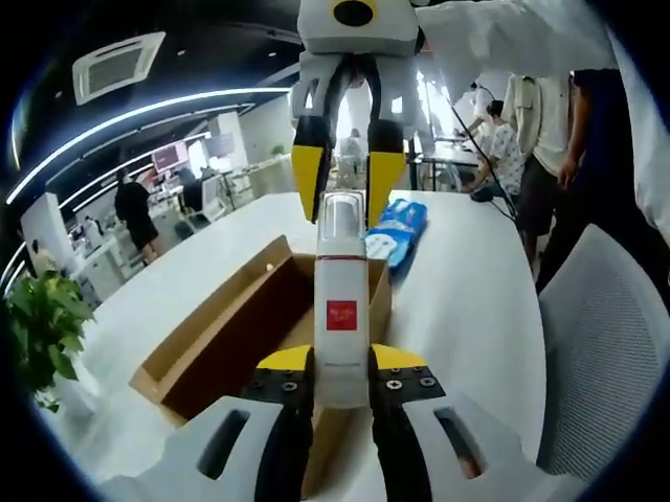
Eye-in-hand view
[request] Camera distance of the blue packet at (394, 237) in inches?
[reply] 17 inches
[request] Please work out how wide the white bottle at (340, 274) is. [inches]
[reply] 1 inch
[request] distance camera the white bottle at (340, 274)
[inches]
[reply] 5 inches
